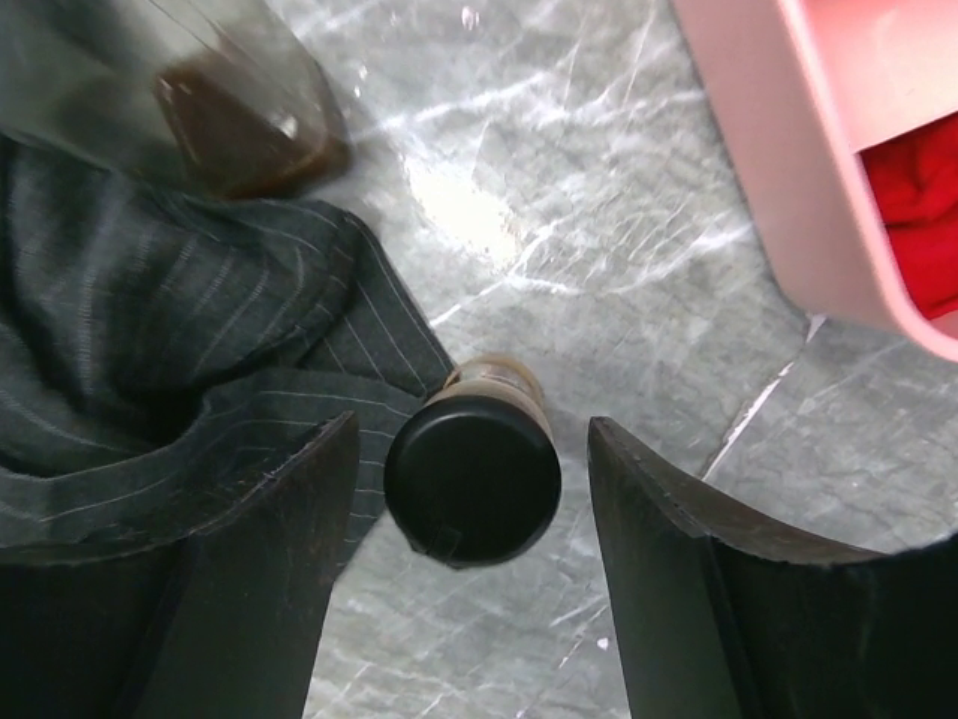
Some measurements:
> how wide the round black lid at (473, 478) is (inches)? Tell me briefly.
The round black lid at (473, 478) has a width of 1.5 in.
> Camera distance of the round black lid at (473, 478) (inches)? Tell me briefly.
The estimated depth of the round black lid at (473, 478) from the camera is 5.1 in.
